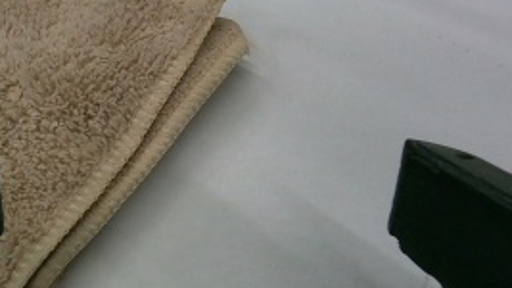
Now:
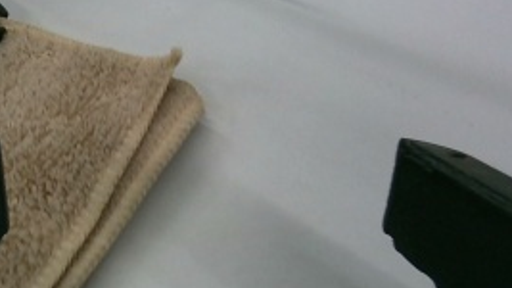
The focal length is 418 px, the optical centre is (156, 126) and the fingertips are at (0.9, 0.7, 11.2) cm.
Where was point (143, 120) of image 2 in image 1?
[188, 51]
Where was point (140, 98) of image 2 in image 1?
[186, 32]
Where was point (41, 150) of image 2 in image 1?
[84, 74]
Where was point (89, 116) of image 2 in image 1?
[133, 44]
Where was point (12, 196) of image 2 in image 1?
[52, 119]
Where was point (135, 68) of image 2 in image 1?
[180, 5]
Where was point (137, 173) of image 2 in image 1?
[179, 102]
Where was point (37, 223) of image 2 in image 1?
[77, 145]
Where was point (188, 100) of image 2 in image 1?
[234, 37]
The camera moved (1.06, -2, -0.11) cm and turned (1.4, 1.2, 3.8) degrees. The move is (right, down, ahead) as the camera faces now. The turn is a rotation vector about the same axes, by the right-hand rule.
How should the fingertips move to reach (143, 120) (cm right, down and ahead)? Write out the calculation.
In image 1: (188, 51)
Lens distortion: small
Without the rotation = (188, 51) rotated by (-1.4, -1.2, -3.8) degrees = (174, 60)
Disparity in y = 60 - 120 = -60 px
Pixels from centre = 60 - 126 = -66 px
Depth = (focal length × move down - pixels from centre × move ahead) / disparity = (418 × (-2) - (-66) × (-0.11)) / (-60) = (-836 - 7.26) / (-60) = -843.26 / (-60) = 14.1 cm
Right of the camera = (x - centre x) × depth / focal length = (143 - 156) × 14.1 / 418 = -0.4 cm
Down from the camera = (y - centre y) × depth / focal length = (120 - 126) × 14.1 / 418 = -0.2 cm
Offset = (right, down, depth) - fingertips = (-0.4, -0.2, 14.1) - (0.9, 0.7, 11.2) = (-1.3, -0.9, 2.9) cm
If I closed now, would that point be between the fingertips? no
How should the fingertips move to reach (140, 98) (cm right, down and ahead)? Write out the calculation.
In image 1: (186, 32)
Lens distortion: small
Without the rotation = (186, 32) rotated by (-1.4, -1.2, -3.8) degrees = (171, 41)
Disparity in y = 41 - 98 = -57 px
Pixels from centre = 41 - 126 = -85 px
Depth = (focal length × move down - pixels from centre × move ahead) / disparity = (418 × (-2) - (-85) × (-0.11)) / (-57) = (-836 - 9.35) / (-57) = -845.35 / (-57) = 14.8 cm
Right of the camera = (x - centre x) × depth / focal length = (140 - 156) × 14.8 / 418 = -0.6 cm
Down from the camera = (y - centre y) × depth / focal length = (98 - 126) × 14.8 / 418 = -1.0 cm
Offset = (right, down, depth) - fingertips = (-0.6, -1.0, 14.8) - (0.9, 0.7, 11.2) = (-1.5, -1.7, 3.6) cm
If I closed now, would that point be between the fingertips? no
